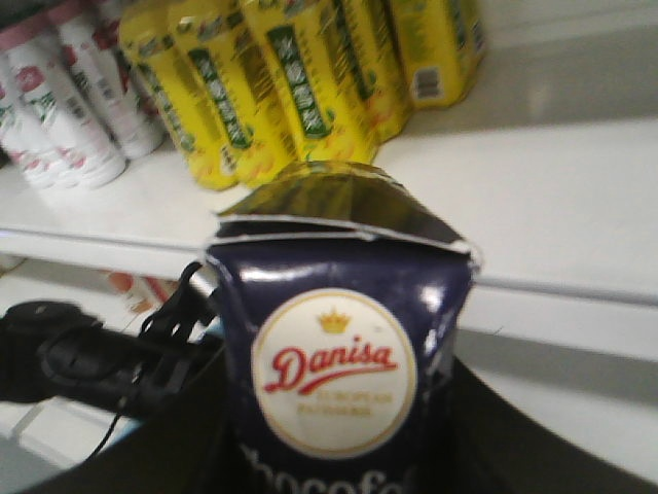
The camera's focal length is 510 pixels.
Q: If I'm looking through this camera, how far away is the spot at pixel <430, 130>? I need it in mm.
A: 469 millimetres
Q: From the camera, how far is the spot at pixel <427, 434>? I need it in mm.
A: 71 millimetres
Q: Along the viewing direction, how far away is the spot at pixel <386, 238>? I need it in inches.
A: 3.1 inches
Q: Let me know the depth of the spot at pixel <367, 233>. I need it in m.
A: 0.078 metres
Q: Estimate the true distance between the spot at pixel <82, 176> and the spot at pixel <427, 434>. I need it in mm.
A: 649 millimetres
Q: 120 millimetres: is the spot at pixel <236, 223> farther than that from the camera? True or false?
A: false
